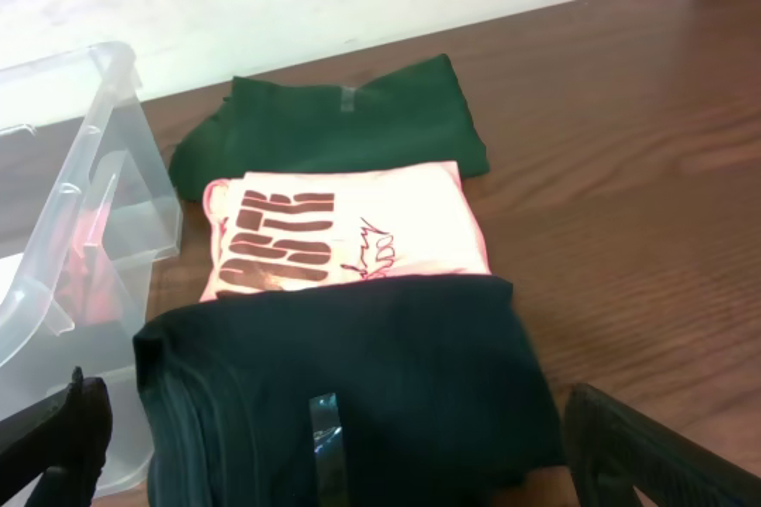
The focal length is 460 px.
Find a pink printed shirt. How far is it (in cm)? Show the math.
Position in the image: (340, 231)
Opposite edges: (211, 238), (472, 213)
Span in the image = sqrt((472 - 211)^2 + (238 - 213)^2) = 262 px
Physical span: about 17.0 cm
Distance = focal length * physical span / span in the image = 460 * 17.0 / 262 = 29.8 cm
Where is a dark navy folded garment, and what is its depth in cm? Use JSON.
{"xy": [354, 380], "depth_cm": 20.8}
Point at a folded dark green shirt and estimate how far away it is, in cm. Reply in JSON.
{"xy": [340, 127], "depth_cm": 40.9}
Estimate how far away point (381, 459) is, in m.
0.187
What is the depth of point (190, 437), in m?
0.197
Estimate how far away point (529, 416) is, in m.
0.190
